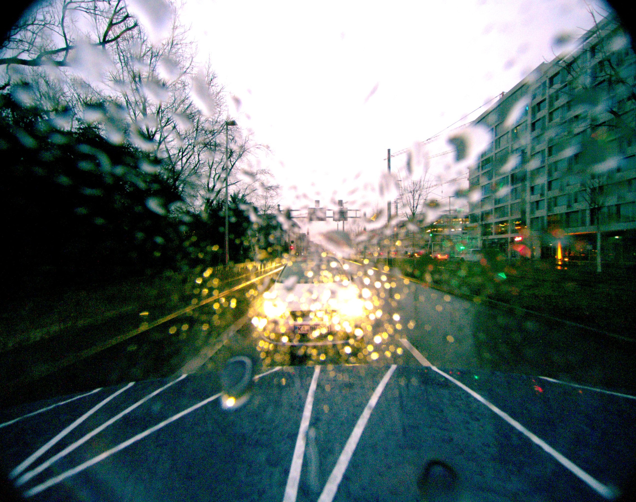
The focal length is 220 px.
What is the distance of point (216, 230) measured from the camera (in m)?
19.3

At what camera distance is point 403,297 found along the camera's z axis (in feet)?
25.3

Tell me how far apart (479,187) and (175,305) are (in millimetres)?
68710

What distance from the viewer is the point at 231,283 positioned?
37.4 feet

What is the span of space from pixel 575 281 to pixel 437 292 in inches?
296

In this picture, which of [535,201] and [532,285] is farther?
[535,201]

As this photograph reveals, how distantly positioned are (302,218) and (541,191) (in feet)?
137

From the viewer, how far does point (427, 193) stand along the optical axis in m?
13.7

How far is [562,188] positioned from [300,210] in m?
41.1

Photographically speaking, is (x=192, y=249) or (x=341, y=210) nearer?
(x=192, y=249)

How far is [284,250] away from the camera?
37845 millimetres

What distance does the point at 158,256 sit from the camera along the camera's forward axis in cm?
810

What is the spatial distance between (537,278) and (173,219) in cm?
1885

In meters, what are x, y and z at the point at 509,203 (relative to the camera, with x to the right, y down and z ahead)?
(39.93, -10.38, 46.78)

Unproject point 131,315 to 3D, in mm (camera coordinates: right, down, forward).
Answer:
(-4591, 1508, 5455)

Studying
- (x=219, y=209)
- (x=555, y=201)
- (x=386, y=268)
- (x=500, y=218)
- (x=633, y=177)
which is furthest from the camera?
(x=500, y=218)

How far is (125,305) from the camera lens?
5293 mm

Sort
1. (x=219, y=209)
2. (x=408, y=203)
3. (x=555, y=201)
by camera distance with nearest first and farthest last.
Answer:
(x=408, y=203) < (x=219, y=209) < (x=555, y=201)

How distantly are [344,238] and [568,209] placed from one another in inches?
1421

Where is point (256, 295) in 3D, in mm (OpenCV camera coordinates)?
(-2464, 1664, 8817)

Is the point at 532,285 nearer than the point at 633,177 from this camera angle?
Yes

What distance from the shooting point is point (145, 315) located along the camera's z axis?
231 inches

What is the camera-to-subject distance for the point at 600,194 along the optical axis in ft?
45.9
